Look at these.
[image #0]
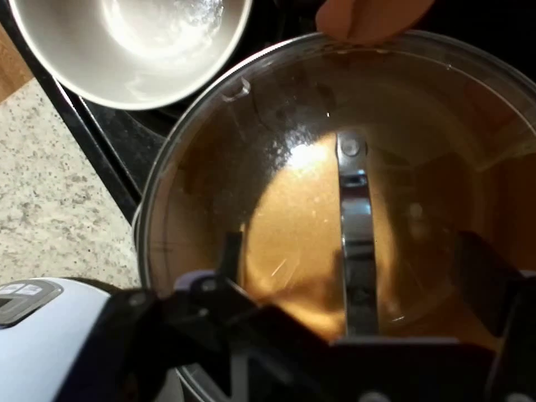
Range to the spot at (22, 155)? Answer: The camera is separated from the spot at (22, 155) by 0.421 meters.
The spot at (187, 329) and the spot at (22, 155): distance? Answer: A string stretched from the spot at (187, 329) to the spot at (22, 155) would measure 0.393 meters.
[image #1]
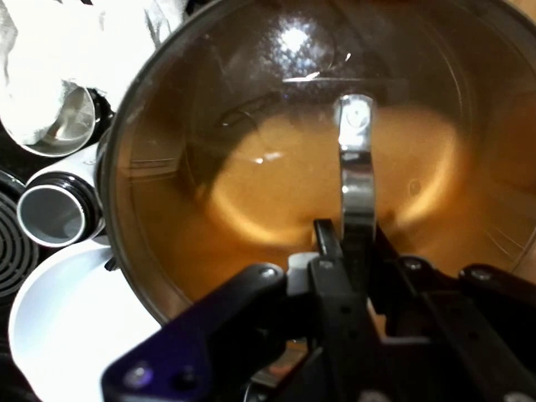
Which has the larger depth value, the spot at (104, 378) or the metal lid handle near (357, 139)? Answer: Comparing how far the spot at (104, 378) and the metal lid handle near (357, 139) are from the camera, the farther is the metal lid handle near (357, 139).
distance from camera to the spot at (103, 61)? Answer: The spot at (103, 61) appears at a camera distance of 0.429 meters.
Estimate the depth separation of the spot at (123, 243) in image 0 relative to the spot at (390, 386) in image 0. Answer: The spot at (123, 243) in image 0 sits deeper in the scene than the spot at (390, 386) in image 0, by 0.348 meters.
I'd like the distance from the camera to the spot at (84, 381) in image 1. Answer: The image puts the spot at (84, 381) in image 1 at a depth of 0.561 meters.
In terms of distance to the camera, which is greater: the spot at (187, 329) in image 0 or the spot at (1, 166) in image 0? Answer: For the spot at (187, 329) in image 0 versus the spot at (1, 166) in image 0, the deeper object is the spot at (1, 166) in image 0.
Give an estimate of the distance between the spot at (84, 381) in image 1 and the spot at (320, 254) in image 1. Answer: A string stretched from the spot at (84, 381) in image 1 to the spot at (320, 254) in image 1 would measure 0.548 meters.
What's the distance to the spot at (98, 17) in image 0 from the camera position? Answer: In camera coordinates, the spot at (98, 17) in image 0 has a depth of 0.309 meters.
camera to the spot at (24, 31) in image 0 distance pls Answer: Relative to the camera, the spot at (24, 31) in image 0 sits at a depth of 0.259 meters.
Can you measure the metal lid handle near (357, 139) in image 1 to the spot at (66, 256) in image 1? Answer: The Euclidean distance from the metal lid handle near (357, 139) in image 1 to the spot at (66, 256) in image 1 measures 0.420 meters.
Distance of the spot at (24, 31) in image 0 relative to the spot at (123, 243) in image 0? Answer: The Euclidean distance from the spot at (123, 243) in image 0 to the spot at (24, 31) in image 0 measures 0.225 meters.
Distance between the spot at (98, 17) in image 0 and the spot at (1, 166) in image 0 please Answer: In the real scene, the spot at (98, 17) in image 0 and the spot at (1, 166) in image 0 are separated by 0.216 meters, point to point.
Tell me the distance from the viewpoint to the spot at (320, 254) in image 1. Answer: Along the camera's viewing axis, the spot at (320, 254) in image 1 is 0.141 meters out.
